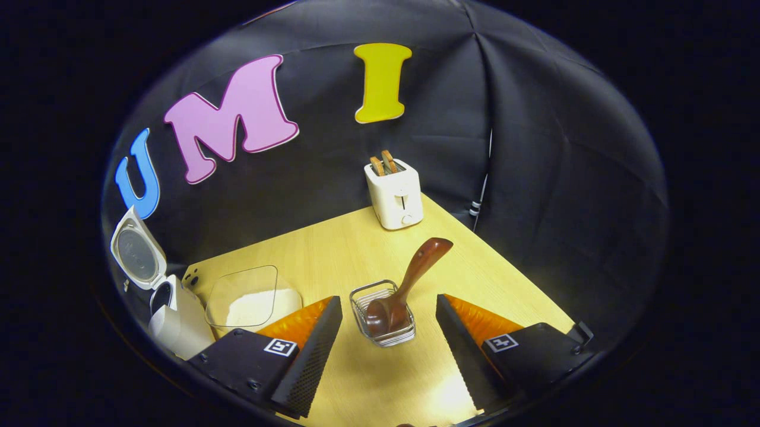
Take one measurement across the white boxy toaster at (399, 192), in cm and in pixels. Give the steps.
True size ≈ 13.4 cm
Opposite edges: (371, 199), (420, 187)
Size in the image = √((420 - 371)² + (199 - 187)²) = 50 px
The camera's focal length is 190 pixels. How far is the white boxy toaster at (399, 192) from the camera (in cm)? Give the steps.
Depth = focal length × true size / size in the image = 190 × 13.4 / 50 = 50.9 cm
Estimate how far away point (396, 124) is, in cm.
52.9
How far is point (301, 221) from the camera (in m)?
0.627
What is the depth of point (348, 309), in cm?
33.8
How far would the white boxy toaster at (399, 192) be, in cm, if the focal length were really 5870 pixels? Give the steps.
Depth = focal length × true size / size in the image = 5870 × 13.4 / 50 = 1573.2 cm
